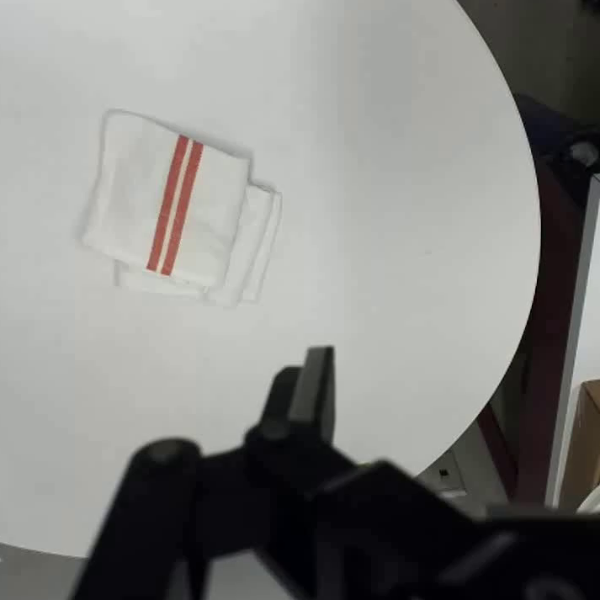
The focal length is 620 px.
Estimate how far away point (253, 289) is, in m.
0.685
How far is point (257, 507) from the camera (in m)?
0.111
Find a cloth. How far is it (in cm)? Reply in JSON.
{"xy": [172, 183], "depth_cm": 59.6}
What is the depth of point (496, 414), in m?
1.348
